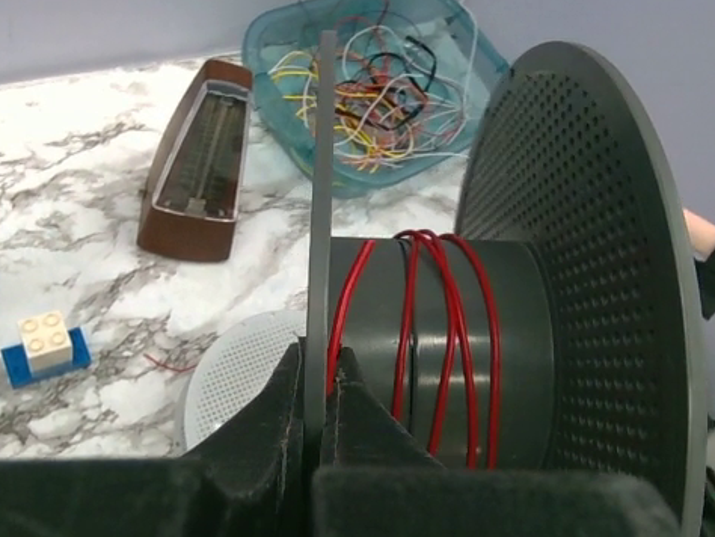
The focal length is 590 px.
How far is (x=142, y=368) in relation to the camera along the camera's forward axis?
0.538 metres

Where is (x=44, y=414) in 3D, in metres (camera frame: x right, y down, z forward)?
(-0.265, 0.123, 0.490)

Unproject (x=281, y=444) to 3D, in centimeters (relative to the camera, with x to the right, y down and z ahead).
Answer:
(-1.1, 2.5, 8.4)

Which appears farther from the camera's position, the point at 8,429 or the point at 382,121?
the point at 382,121

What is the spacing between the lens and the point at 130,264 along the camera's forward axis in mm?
575

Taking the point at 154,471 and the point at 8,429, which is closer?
the point at 154,471

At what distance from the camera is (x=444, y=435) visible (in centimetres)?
15.7

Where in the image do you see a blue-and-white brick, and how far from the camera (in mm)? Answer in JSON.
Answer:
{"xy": [44, 346], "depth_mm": 441}

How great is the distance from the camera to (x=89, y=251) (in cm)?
56.4

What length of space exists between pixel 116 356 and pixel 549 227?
1.527ft

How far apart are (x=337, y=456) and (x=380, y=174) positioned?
0.581 metres

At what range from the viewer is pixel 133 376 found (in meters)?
0.532

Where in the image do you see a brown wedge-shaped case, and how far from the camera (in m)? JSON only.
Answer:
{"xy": [202, 163], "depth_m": 0.507}

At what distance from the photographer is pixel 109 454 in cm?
49.7

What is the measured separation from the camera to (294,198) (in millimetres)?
687

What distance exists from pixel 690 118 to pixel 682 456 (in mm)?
776

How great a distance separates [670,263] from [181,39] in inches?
26.92

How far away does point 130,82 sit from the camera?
662mm

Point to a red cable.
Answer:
(451,320)

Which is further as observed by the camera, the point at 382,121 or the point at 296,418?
the point at 382,121
